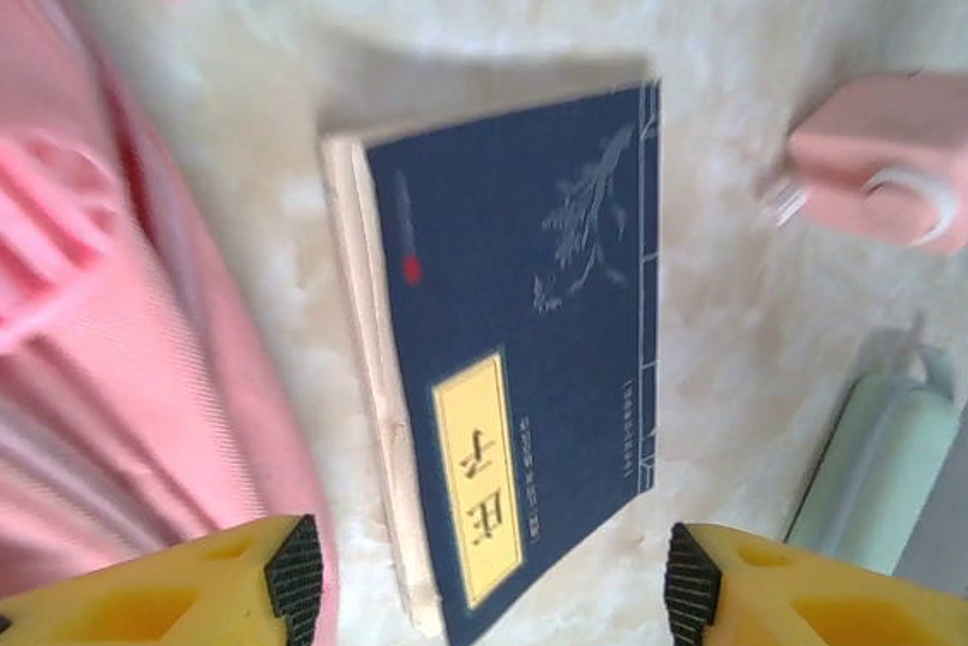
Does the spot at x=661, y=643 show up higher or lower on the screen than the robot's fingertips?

lower

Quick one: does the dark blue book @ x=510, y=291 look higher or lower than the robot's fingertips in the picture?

higher

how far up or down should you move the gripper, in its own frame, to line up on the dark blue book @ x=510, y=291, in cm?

down 2.2

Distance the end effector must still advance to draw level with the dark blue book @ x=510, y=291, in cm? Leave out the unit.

13.5

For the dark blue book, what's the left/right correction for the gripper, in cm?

right 0.5

